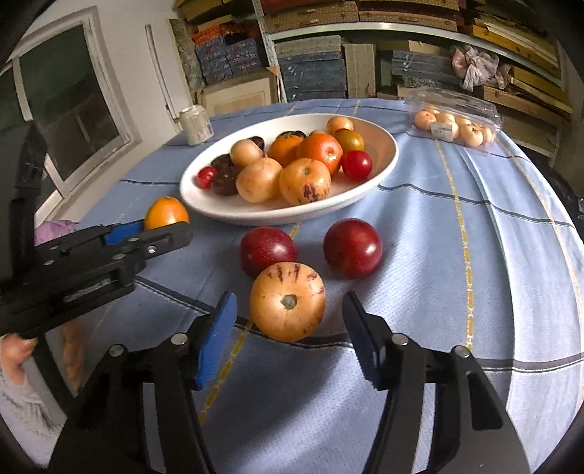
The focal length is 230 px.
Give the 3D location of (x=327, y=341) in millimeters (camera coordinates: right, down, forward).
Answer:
(23, 61, 125)

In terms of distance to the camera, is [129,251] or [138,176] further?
[138,176]

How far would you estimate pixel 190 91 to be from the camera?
127.2cm

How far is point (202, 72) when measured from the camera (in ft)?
4.15

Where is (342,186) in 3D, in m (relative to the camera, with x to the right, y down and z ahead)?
(0.053, -0.054, 0.215)

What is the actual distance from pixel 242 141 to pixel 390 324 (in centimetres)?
23.8

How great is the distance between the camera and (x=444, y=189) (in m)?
0.20

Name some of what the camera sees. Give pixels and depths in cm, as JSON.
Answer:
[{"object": "streaked fruit", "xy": [287, 302], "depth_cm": 12.2}]

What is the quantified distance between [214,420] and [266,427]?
0.03m

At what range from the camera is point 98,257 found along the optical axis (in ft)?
0.27

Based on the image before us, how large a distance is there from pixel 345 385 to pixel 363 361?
40 mm

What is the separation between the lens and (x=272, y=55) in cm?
102.0

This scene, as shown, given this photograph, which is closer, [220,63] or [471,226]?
[471,226]

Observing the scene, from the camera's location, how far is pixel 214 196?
0.25m

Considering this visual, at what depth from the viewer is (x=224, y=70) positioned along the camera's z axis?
48.01 inches

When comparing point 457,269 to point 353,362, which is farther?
point 457,269

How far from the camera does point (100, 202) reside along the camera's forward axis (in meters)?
0.36

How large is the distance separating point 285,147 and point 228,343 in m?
0.20
